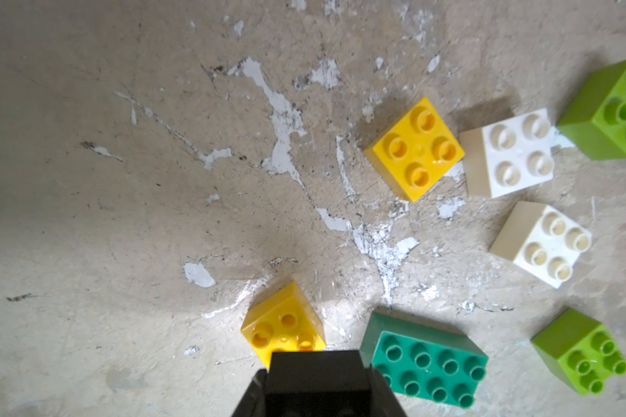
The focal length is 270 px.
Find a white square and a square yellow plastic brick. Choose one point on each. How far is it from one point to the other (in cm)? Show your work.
White square: at (507, 149), depth ~ 12.2 cm
Square yellow plastic brick: at (412, 156), depth ~ 12.2 cm
Offset in the image plane ~ 4.3 cm
Depth offset = 12.2 - 12.2 = 0.0 cm
Straight-line distance = sqrt(offset in the image plane**2 + depth offset**2) = sqrt(4.3**2 + 0.0**2) = 4.3 cm
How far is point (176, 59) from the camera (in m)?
0.126
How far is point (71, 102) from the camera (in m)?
0.126
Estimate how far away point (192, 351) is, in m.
0.153
